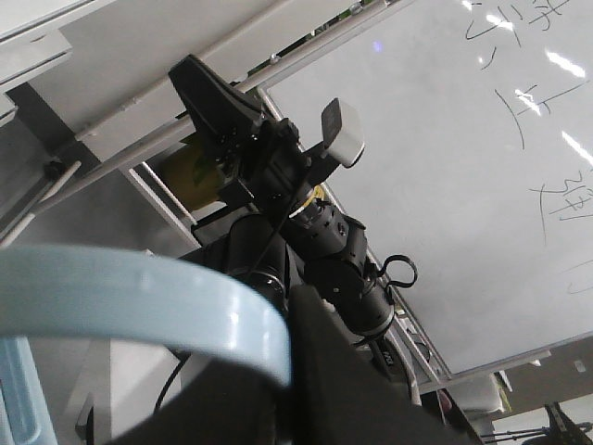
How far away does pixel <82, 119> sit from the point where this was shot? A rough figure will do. 1.53 m.
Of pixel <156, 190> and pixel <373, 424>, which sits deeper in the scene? Pixel <156, 190>.
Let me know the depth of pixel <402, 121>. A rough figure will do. 1.06 m.
